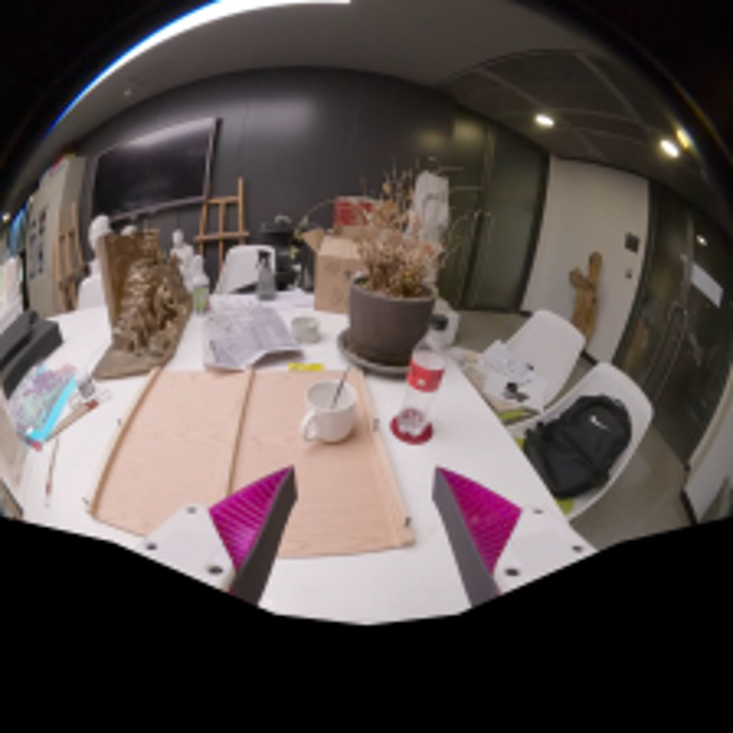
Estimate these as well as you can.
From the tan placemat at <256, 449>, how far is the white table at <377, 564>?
286 millimetres.
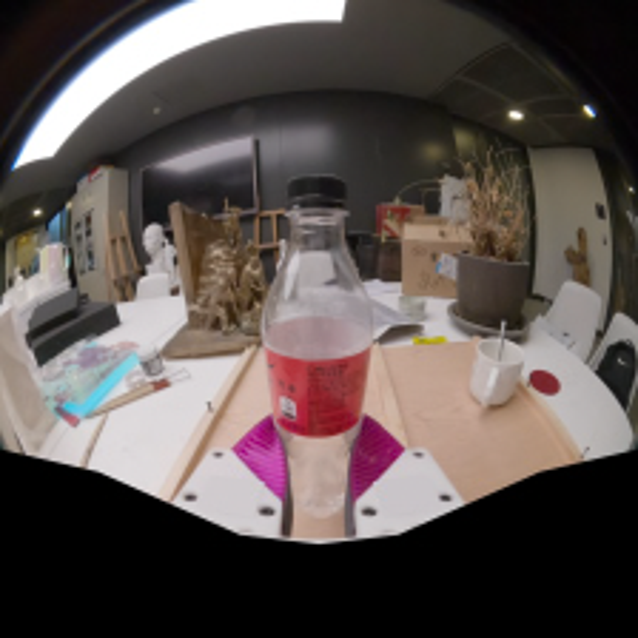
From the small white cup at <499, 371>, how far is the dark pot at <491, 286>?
295 millimetres.
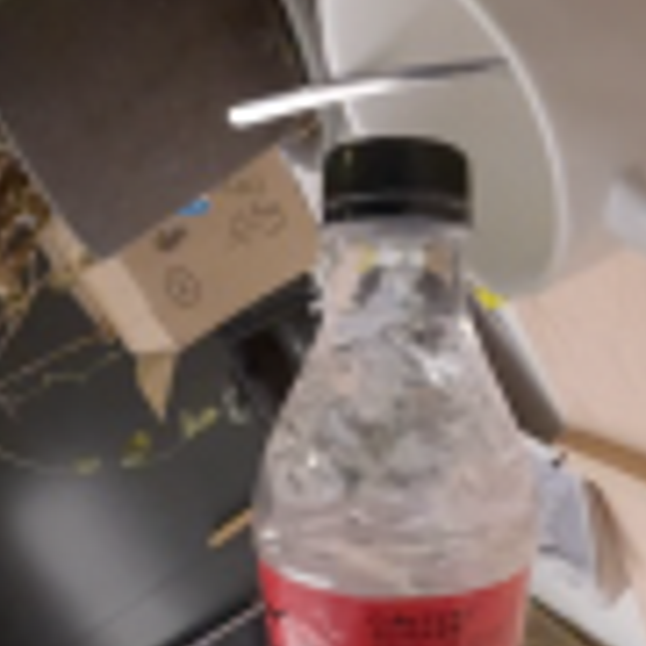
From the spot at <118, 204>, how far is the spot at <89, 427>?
2157 millimetres.
